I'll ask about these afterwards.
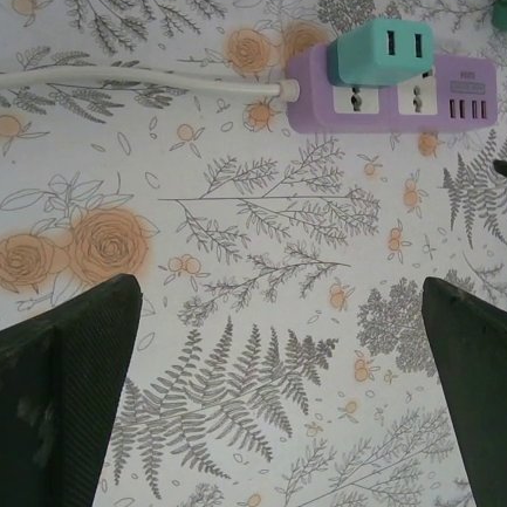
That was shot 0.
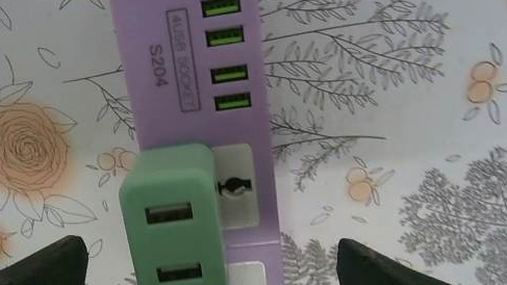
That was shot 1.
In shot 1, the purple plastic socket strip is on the left.
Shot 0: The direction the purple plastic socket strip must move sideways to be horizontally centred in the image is left.
